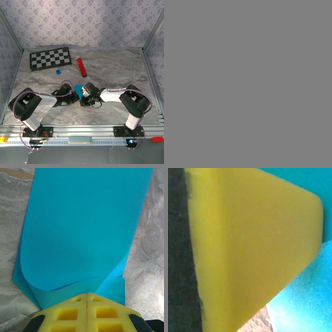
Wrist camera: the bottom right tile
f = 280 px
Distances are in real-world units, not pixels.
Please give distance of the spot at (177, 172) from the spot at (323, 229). about 4.2cm
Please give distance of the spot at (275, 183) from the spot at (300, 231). about 1.4cm
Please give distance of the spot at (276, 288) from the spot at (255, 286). about 0.7cm
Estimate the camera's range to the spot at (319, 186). about 7.1cm
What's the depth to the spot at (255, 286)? about 5.4cm
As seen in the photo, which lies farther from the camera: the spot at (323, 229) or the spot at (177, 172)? the spot at (323, 229)
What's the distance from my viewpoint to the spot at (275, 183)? about 5.4cm
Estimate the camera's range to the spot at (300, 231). about 6.3cm
